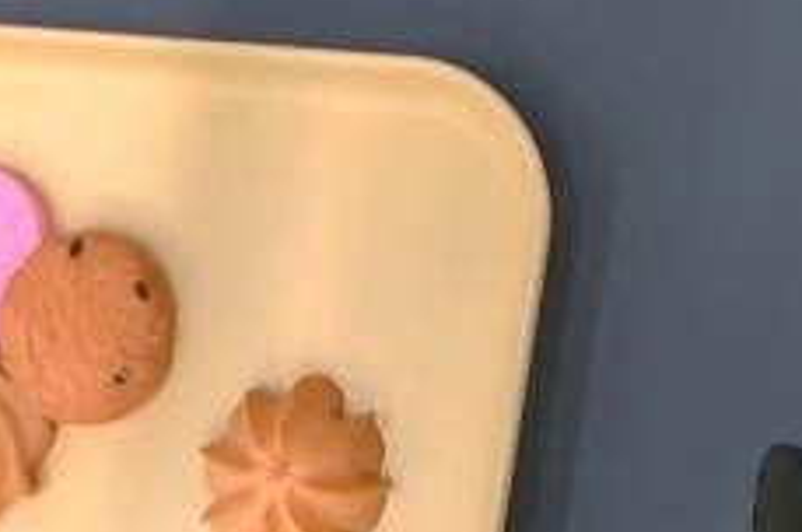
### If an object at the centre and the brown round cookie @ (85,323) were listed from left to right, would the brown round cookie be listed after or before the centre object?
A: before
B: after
A

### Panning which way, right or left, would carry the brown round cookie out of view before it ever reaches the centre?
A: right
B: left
A

